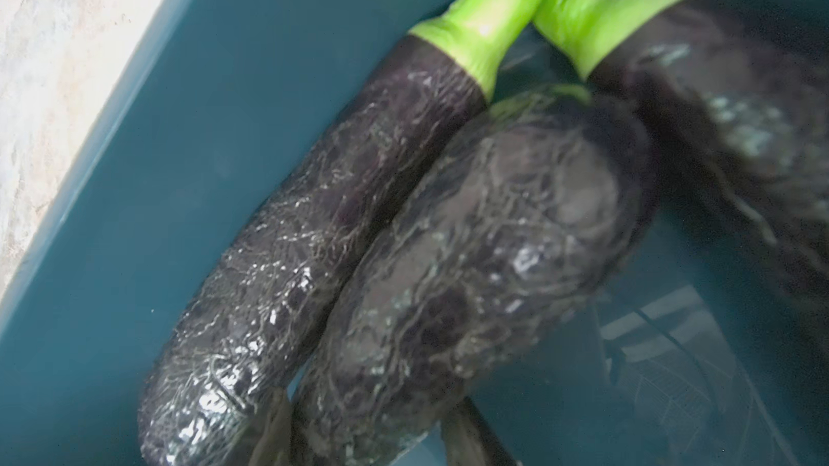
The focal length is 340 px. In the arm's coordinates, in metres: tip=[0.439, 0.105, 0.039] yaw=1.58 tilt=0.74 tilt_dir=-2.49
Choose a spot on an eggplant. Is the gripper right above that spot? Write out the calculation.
Eggplant: at (249, 327)
Spot straight below the gripper: (368, 400)
Gap right in the picture ~ -0.030 m
Gap up in the picture ~ 0.018 m
Picture right, in the arm's axes = (cos(yaw), sin(yaw)) = (cos(1.58), sin(1.58)) = (-0.009, 1.000)
Picture up, in the arm's axes = (-sin(yaw), cos(yaw)) = (-1.000, -0.009)
Move = gap right * picture right + gap up * picture up = -0.030 * (-0.009, 1.000) + 0.018 * (-1.000, -0.009) = (-0.018, -0.030) m
Target = tip + move = (0.439, 0.105) + (-0.018, -0.030) = (0.421, 0.075) m
Length of the move = sqrt((-0.018)**2 + (-0.030)**2) = 0.035 m
Lined up (within 0.02 m)? 0.035 >= 0.02, so no
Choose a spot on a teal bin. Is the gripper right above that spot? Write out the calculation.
Teal bin: at (680, 391)
Spot straight below the gripper: (368, 400)
Gap right in the picture ~ 0.073 m
Gap up in the picture ~ 0.007 m
Picture right, in the arm's axes = (cos(yaw), sin(yaw)) = (cos(1.58), sin(1.58)) = (-0.009, 1.000)
Picture up, in the arm's axes = (-sin(yaw), cos(yaw)) = (-1.000, -0.009)
Move = gap right * picture right + gap up * picture up = 0.073 * (-0.009, 1.000) + 0.007 * (-1.000, -0.009) = (-0.008, 0.073) m
Target = tip + move = (0.439, 0.105) + (-0.008, 0.073) = (0.431, 0.178) m
Length of the move = sqrt((-0.008)**2 + 0.073**2) = 0.073 m
Lined up (within 0.02 m)? 0.073 >= 0.02, so no
